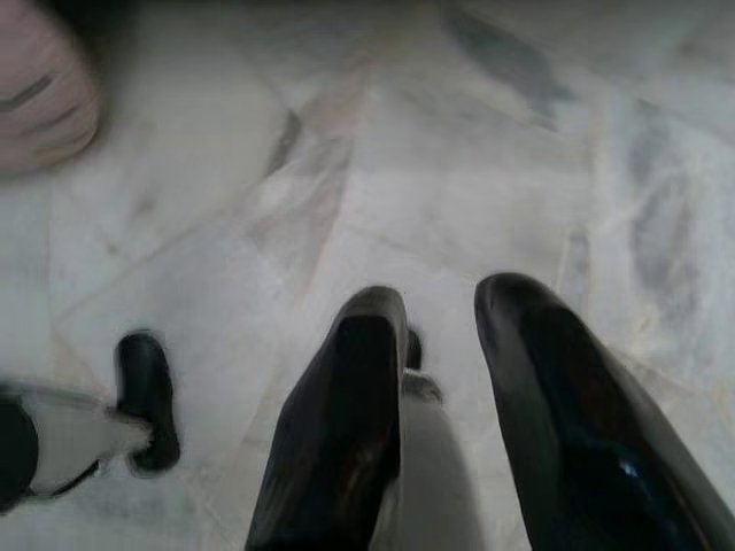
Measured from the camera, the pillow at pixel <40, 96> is 0.522 m away.
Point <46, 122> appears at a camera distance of 0.551 m.
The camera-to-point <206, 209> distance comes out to 0.656 m.
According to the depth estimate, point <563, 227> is 0.636 m from the camera.
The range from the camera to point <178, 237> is 0.657 m.
